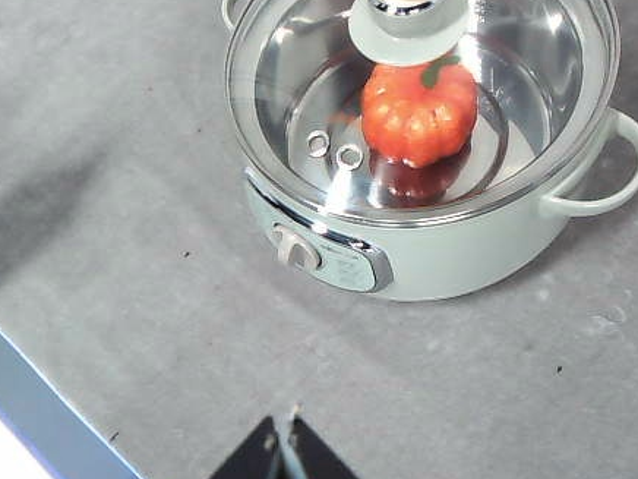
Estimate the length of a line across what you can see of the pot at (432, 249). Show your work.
Actual size ≈ 22.9 cm
Opposite edges: (238, 136), (623, 112)
Apparent size = √((623 - 238)² + (136 - 112)²) = 386 px
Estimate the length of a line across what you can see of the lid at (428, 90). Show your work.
Actual size ≈ 22.9 cm
Opposite edges: (227, 90), (609, 90)
Apparent size = 609 - 227 = 382 px
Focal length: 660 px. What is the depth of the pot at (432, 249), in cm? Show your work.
Distance = focal length · actual size / apparent size = 660 · 22.9 / 386 = 39.2 cm
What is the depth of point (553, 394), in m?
0.455
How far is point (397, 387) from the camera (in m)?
0.478
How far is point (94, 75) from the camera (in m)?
0.640
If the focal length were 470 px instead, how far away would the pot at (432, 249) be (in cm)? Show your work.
Distance = focal length · actual size / apparent size = 470 · 22.9 / 386 = 27.9 cm
